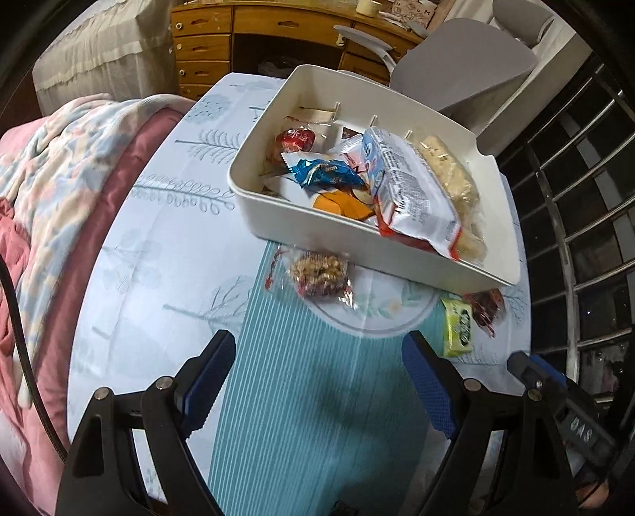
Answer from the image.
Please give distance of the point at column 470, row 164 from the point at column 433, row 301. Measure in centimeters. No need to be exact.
25 cm.
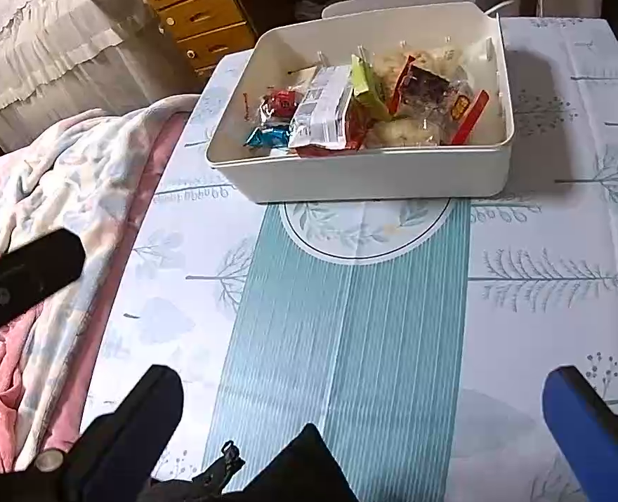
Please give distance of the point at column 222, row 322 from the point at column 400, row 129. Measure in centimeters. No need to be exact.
27 cm.
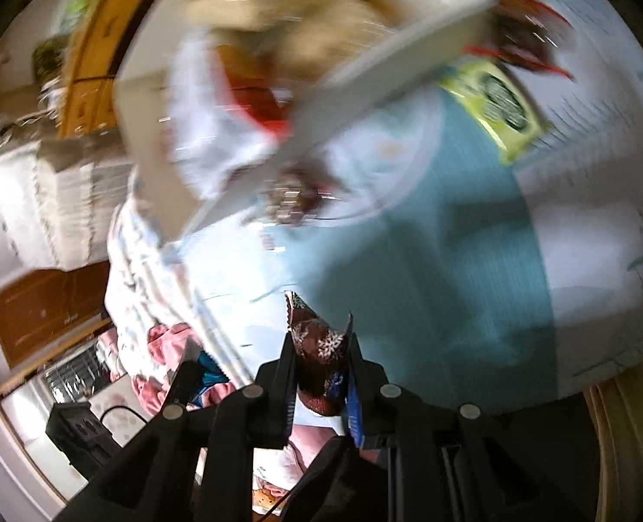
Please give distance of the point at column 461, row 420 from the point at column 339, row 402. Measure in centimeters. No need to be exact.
6 cm.
